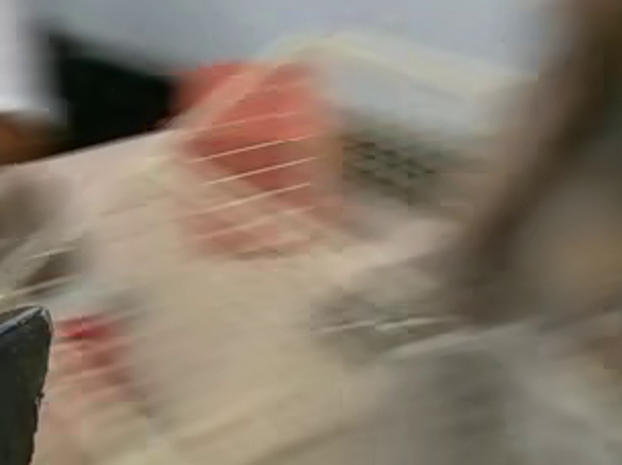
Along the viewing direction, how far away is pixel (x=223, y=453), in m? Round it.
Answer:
0.37 meters
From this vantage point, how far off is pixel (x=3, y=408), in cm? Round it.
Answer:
8 centimeters
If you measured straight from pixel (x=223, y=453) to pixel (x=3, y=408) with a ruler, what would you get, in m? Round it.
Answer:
0.30 meters
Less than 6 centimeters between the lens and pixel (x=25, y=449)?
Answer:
No
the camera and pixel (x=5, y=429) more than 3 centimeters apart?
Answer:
Yes
